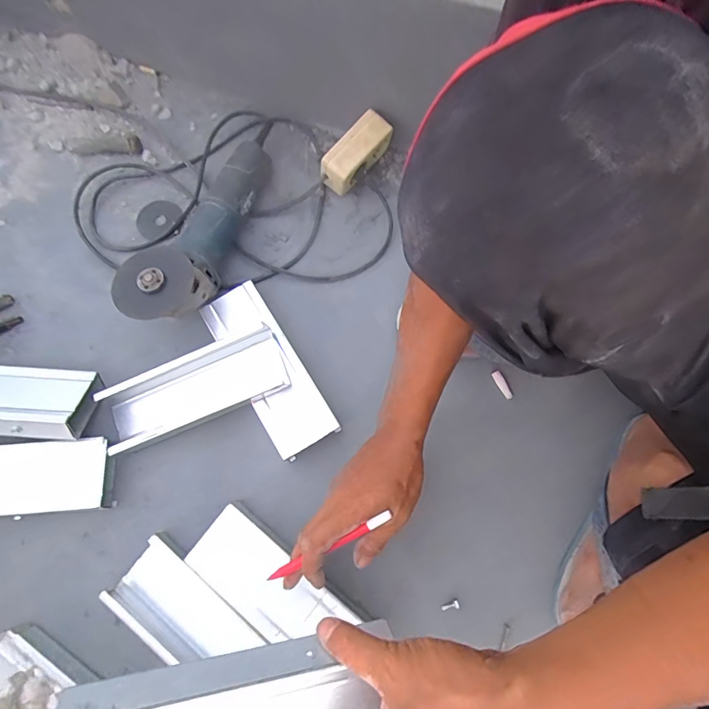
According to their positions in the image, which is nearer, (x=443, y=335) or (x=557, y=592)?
(x=443, y=335)

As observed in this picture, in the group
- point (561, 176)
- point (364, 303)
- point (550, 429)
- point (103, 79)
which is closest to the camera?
point (561, 176)

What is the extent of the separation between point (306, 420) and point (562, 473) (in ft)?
1.013

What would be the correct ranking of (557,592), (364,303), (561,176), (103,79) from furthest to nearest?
(103,79) > (364,303) > (557,592) > (561,176)

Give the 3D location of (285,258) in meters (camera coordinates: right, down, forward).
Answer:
(-0.094, -0.131, 0.603)

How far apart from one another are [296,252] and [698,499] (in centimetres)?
50.1

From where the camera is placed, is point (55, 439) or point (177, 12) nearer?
point (55, 439)

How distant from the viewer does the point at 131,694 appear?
0.892 ft

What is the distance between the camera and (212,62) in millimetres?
688

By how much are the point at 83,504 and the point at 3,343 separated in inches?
9.65

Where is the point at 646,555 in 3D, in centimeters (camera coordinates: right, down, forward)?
(26.2, 18.0, 39.6)

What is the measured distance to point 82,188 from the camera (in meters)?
0.630

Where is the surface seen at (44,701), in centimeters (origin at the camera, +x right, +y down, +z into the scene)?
(-30.4, 33.9, 43.2)

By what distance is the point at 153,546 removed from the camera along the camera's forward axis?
18.76 inches

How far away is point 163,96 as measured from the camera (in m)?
0.684

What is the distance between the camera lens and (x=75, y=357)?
0.563 metres

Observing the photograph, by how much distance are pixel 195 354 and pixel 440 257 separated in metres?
0.390

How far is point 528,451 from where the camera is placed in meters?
0.532

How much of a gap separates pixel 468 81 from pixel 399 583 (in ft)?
1.597

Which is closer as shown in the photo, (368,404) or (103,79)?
(368,404)

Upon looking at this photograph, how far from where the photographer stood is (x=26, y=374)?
522 mm

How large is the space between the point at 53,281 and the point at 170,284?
229 millimetres

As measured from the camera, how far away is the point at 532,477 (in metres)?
0.526
